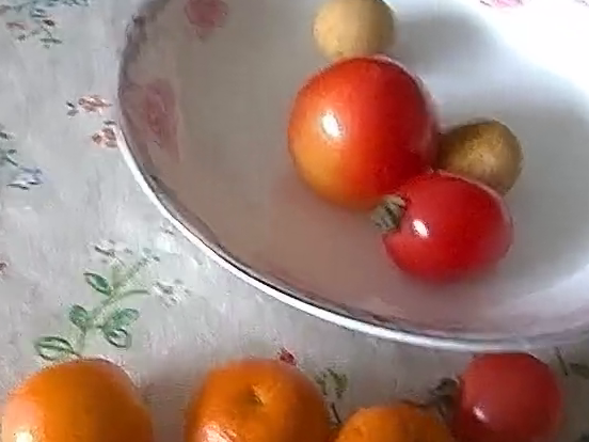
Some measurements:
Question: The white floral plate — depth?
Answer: 26.9 cm.

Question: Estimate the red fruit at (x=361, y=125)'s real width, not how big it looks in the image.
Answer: 4.1 cm.

